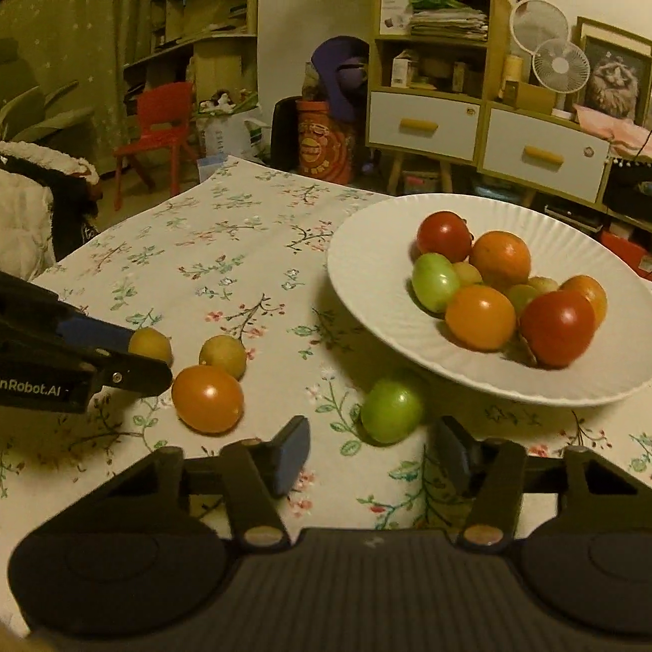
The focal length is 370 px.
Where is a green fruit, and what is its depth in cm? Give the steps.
Position in the image: (392, 410)
Edge pixels: (364, 431), (424, 383)
Size in pixels = sqrt((424 - 364)**2 + (431 - 383)**2) = 77 px
Actual size ~ 3.3 cm
Distance from the camera = focal length * actual size / size in pixels = 370 * 3.3 / 77 = 15.9 cm
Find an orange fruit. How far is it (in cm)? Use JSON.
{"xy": [206, 399], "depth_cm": 14.8}
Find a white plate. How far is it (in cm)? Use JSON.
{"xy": [366, 281], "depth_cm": 19.8}
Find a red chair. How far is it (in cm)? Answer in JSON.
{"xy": [155, 126], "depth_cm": 127.7}
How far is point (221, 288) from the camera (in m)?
0.24
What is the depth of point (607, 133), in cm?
75.8
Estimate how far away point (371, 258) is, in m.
0.22
